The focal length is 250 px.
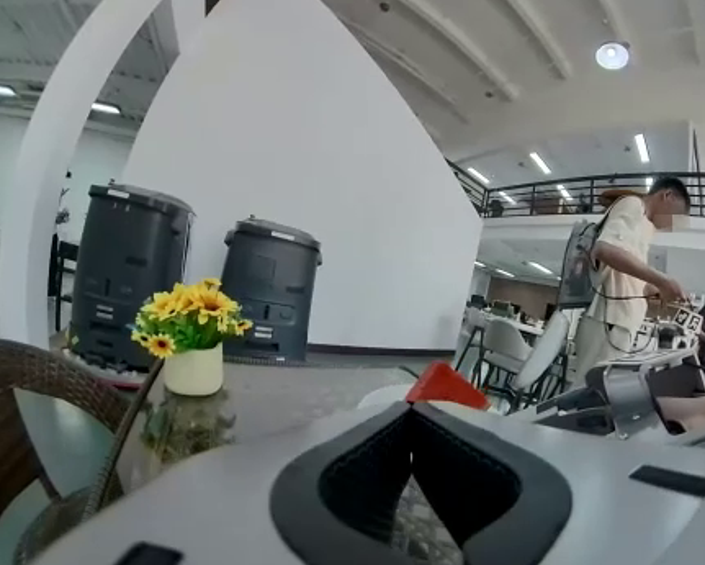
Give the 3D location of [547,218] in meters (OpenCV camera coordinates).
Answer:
(3.601, -1.247, 3.658)

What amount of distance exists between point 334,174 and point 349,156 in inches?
9.38

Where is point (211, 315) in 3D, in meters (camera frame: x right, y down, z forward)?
(-0.214, 0.048, 0.364)

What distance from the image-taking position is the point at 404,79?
512.9cm

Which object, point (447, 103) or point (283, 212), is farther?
point (447, 103)

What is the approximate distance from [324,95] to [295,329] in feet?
6.719

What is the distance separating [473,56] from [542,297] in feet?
21.589

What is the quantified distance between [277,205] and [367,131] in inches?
45.14

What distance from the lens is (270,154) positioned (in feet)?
6.250

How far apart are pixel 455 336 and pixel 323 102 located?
3.198 metres

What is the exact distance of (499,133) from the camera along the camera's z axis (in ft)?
16.105

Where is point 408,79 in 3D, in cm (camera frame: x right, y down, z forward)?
(115.4, -513.0, 509.1)

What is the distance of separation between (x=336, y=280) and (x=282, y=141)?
50.86 inches

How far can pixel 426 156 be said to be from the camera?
101.57 inches

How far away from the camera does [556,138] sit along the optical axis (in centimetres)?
377.9

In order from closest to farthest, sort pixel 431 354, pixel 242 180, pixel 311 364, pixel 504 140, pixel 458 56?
pixel 311 364 < pixel 242 180 < pixel 431 354 < pixel 458 56 < pixel 504 140

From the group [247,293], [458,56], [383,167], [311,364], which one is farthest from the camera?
[458,56]

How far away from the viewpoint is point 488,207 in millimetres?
5451

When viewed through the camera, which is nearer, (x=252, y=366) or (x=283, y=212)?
(x=252, y=366)

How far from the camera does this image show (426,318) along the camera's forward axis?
2.887 m

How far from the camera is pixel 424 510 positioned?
226 millimetres

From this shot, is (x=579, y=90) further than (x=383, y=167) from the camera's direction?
Yes

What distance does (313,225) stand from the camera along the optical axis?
7.037 ft
